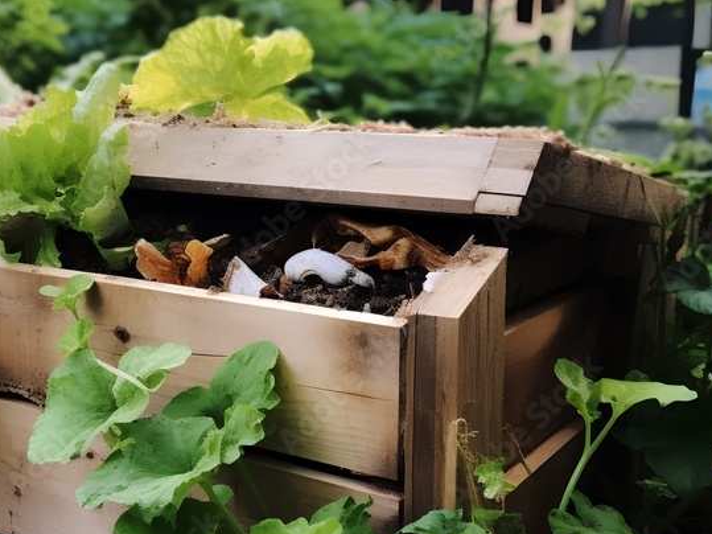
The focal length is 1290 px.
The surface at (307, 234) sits 131 cm from the camera.
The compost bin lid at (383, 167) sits 119 cm from the camera.
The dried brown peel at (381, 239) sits 123 cm from the camera.
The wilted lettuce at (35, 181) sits 129 cm from the camera.
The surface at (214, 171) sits 128 cm from the camera.
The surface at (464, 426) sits 106 cm from the camera.
